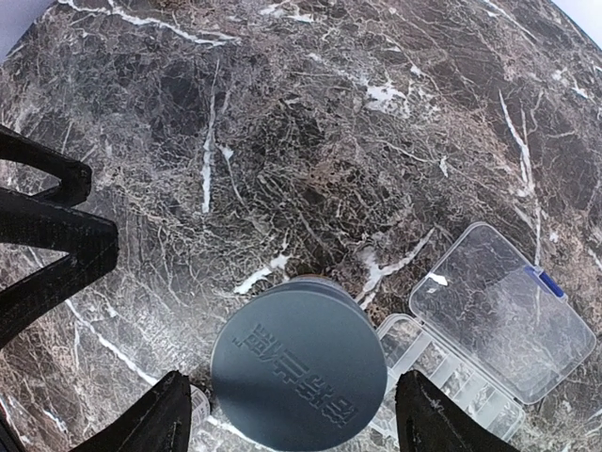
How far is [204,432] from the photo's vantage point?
0.609 feet

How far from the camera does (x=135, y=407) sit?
0.224ft

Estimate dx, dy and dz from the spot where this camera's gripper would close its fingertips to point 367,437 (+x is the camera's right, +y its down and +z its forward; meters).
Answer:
(0.049, 0.085, 0.082)

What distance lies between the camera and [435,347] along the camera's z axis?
0.588 ft

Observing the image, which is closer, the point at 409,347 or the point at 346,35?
the point at 409,347

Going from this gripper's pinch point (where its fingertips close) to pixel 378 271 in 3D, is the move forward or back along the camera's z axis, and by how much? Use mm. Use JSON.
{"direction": "forward", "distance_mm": 95}

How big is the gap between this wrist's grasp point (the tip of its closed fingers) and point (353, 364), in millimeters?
25

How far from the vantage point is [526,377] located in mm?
169

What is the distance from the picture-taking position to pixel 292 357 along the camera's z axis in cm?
8.4

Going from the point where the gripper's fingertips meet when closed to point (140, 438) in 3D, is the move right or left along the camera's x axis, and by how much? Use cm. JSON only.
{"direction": "left", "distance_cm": 3.6}

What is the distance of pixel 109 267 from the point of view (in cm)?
9.6

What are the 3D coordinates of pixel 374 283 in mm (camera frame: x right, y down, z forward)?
(50, 34, 188)

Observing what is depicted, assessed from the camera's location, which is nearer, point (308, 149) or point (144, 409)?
point (144, 409)

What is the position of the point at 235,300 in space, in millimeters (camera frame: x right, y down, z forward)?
(-35, 46, 194)

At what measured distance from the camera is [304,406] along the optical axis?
0.267ft

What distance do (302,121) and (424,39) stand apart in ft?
0.394

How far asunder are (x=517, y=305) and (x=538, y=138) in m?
0.123

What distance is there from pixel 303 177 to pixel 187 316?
0.381 ft

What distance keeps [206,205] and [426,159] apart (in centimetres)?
14.6

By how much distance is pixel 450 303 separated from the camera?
0.182 metres

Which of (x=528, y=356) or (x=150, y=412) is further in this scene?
(x=528, y=356)

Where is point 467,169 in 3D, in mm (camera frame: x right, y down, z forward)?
(116, -38, 190)

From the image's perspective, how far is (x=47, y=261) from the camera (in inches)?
8.32

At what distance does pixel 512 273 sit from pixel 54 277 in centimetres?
24.2

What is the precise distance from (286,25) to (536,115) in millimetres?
206
